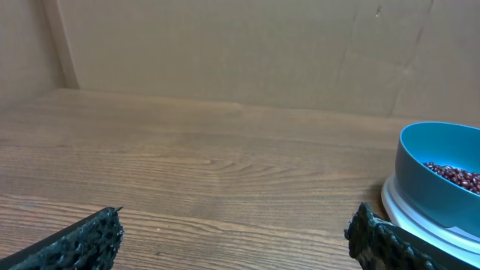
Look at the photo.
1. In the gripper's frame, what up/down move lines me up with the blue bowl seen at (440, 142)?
down: 8.5 centimetres
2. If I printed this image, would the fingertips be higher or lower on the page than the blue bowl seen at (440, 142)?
lower
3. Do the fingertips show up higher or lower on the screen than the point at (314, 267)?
higher
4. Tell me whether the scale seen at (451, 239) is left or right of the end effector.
right
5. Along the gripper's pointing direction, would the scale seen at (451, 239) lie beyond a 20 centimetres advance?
no
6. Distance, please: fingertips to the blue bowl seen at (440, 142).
about 37.0 centimetres
